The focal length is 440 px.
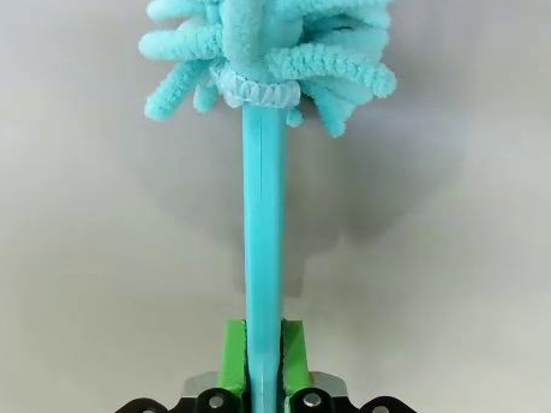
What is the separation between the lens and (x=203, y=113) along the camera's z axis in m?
0.157

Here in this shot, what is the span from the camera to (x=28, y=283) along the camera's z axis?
0.185m

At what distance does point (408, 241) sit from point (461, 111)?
0.180ft

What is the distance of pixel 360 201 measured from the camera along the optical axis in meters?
0.163

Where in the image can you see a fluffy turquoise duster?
[268,12]

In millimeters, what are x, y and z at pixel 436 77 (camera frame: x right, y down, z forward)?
(60, -48, 149)

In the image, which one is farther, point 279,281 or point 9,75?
point 9,75

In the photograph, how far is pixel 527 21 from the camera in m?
0.140

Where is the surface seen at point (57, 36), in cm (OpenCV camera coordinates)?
(-8.8, -7.0, 15.3)

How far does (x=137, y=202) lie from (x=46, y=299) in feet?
0.239

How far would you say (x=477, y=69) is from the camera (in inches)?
5.80

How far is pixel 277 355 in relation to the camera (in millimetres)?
125

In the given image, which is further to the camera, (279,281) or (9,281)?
(9,281)

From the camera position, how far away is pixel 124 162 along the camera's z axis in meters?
0.165

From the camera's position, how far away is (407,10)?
5.66 inches

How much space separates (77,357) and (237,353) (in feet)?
0.377

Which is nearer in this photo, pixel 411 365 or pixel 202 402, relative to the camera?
pixel 202 402

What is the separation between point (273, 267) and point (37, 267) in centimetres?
12.7
